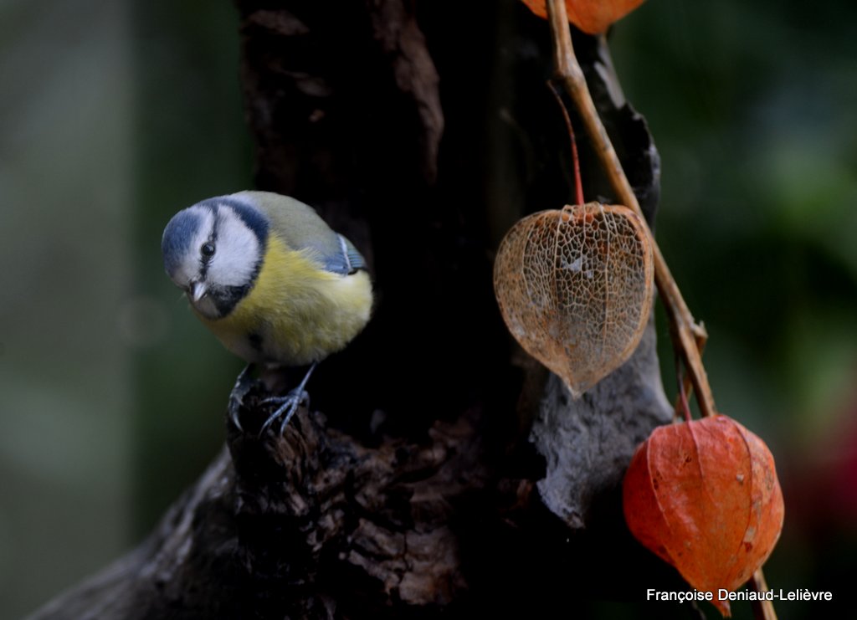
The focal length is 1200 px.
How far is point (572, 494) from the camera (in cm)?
29.8
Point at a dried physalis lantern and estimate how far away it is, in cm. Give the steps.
Position in the image: (576, 288)
Edges: (576, 206), (577, 396)
Apparent size = √((577 - 576)² + (396 - 206)²) = 190 px
True size ≈ 4.3 cm
Distance from the camera = focal length · true size / apparent size = 1200 · 4.3 / 190 = 27.2 cm
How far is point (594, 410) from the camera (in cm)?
31.2
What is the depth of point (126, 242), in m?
0.455
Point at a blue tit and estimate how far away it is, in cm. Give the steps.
Position in the image: (269, 281)
Edges: (180, 211), (345, 345)
Apparent size = √((345 - 180)² + (345 - 211)²) = 213 px
True size ≈ 5.8 cm
Distance from the camera = focal length · true size / apparent size = 1200 · 5.8 / 213 = 32.7 cm
